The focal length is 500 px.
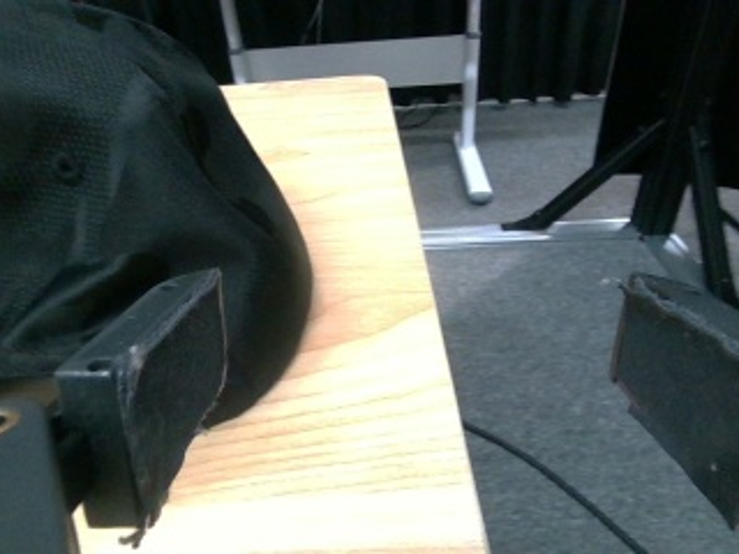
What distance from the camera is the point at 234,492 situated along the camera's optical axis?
14.0 cm

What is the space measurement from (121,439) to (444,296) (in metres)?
1.125

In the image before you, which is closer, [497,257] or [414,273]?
[414,273]

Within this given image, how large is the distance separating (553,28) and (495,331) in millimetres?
1468

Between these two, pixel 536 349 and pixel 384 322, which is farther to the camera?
pixel 536 349

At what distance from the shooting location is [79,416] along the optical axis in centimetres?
6.2

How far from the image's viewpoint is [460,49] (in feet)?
5.336

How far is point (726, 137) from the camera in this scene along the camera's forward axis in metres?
1.069

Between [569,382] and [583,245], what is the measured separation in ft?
1.581

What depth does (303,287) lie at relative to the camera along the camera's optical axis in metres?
0.198

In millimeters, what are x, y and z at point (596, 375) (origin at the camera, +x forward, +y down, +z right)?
(961, 189, 437)

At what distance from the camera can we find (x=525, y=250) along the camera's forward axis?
4.251ft

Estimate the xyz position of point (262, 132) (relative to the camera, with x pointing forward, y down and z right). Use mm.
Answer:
(372, -107, -80)

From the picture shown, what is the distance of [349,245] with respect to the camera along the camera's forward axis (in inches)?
9.46

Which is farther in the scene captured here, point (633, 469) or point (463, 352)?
point (463, 352)

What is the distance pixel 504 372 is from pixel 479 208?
0.609m

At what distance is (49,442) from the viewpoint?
57 millimetres

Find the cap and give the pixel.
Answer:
(54, 174)
